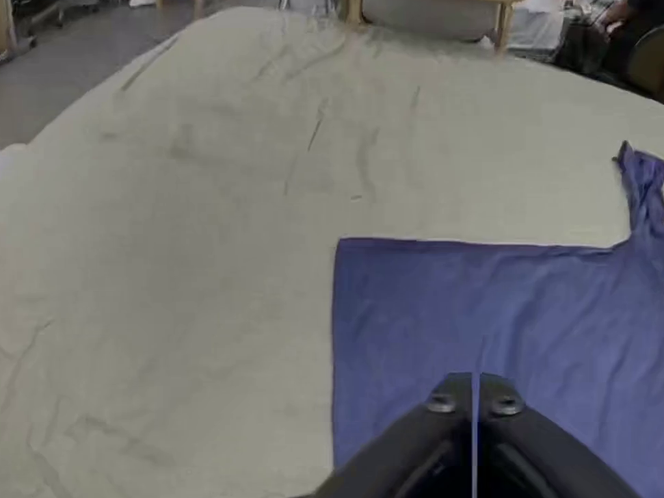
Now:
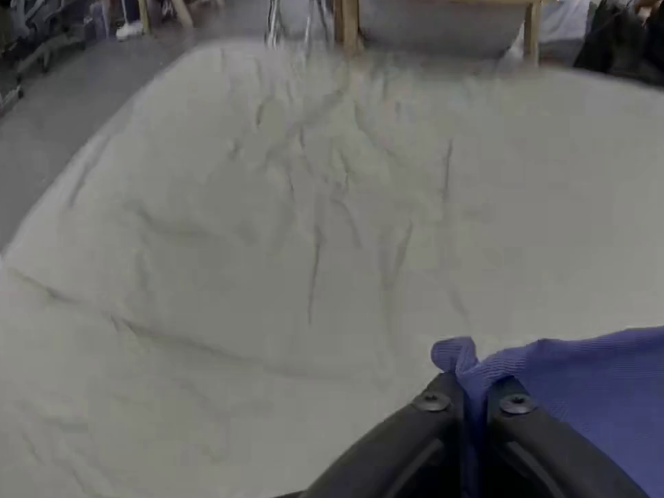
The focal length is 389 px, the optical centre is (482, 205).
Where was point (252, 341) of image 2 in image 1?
[268, 171]
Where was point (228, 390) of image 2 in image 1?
[245, 195]
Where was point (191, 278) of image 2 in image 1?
[227, 137]
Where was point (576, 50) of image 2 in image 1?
[548, 57]
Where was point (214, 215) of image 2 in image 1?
[247, 106]
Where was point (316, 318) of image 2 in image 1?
[315, 164]
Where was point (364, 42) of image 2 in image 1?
[364, 20]
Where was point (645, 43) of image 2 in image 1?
[606, 52]
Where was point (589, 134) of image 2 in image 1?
[533, 98]
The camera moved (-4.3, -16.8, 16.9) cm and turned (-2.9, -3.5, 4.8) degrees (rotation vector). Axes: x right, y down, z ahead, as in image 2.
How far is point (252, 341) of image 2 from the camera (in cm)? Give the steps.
Same point in image 1: (268, 171)
Lens distortion: too large to triangulate
Depth by eye ≈ 30.1 cm
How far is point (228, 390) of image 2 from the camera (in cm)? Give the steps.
Same point in image 1: (245, 195)
Lens distortion: too large to triangulate
Depth by eye ≈ 26.3 cm
